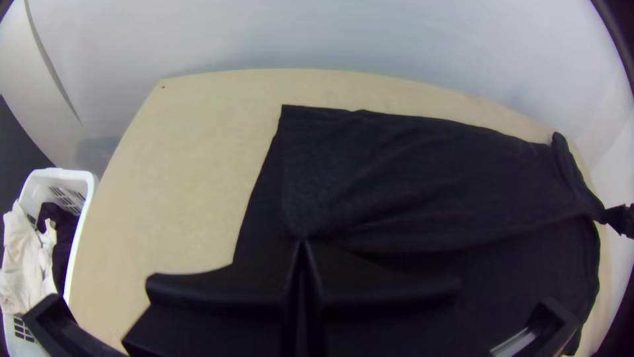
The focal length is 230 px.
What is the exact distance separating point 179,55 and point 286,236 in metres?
0.364

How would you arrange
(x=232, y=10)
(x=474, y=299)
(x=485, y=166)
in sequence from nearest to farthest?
(x=474, y=299), (x=485, y=166), (x=232, y=10)

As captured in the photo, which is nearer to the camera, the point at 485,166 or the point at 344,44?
the point at 485,166

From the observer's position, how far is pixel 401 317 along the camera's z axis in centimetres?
3.9

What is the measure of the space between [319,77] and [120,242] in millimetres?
346

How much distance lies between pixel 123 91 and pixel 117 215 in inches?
13.22

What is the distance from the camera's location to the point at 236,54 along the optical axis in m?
0.331

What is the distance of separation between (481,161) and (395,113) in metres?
0.135

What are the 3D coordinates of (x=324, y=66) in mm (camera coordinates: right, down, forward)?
(40, -199, 354)

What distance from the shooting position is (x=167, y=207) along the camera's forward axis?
207mm

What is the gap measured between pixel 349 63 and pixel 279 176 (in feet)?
0.848

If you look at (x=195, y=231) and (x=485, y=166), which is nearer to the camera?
(x=195, y=231)

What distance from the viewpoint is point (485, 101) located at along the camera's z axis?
12.58 inches

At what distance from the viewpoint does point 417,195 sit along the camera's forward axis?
0.204 metres

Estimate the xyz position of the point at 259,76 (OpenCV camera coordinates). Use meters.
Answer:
(-0.064, -0.165, 0.322)

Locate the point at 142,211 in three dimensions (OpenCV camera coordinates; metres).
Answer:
(-0.172, 0.031, 0.203)

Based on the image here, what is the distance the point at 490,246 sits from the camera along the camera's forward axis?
175 mm

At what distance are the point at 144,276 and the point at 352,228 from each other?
204 mm

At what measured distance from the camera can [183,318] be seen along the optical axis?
0.119 ft

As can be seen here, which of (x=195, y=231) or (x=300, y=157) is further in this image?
(x=300, y=157)

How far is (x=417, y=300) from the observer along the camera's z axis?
38 mm

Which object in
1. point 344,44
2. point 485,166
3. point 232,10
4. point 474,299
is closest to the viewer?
point 474,299

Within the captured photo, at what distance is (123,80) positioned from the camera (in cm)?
33.7
